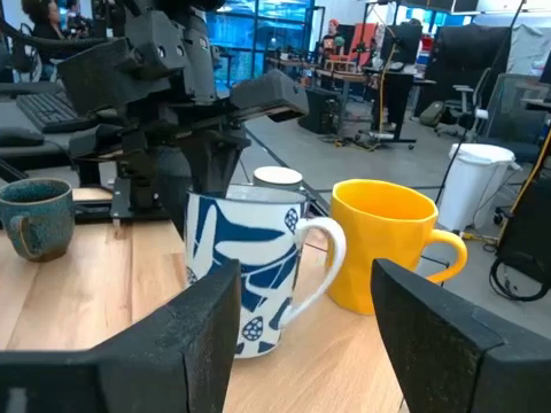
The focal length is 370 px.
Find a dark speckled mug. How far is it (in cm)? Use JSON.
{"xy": [44, 211], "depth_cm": 53.4}
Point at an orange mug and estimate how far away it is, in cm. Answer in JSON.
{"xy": [390, 208], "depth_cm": 34.5}
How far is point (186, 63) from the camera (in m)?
0.236
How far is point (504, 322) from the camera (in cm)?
6.7
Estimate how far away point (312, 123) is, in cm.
519.0
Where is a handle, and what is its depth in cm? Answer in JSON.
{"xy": [444, 236], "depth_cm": 29.5}
